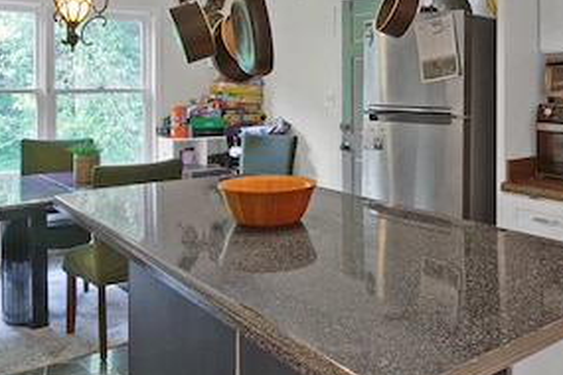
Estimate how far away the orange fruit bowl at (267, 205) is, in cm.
174.8
